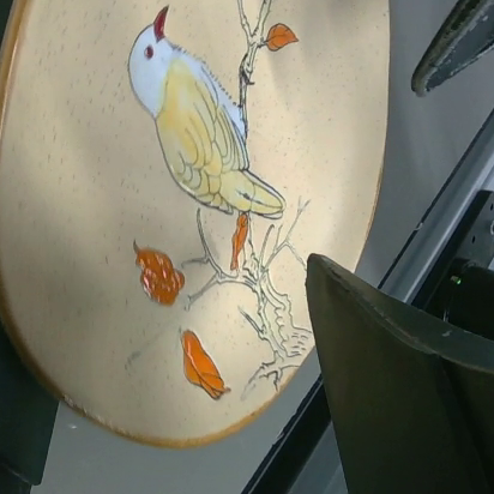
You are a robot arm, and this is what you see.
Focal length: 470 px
- Moving forward 5 centimetres along where it's aimed, does the hand stay short of the plate at (194, 134)? Yes or no?
- no
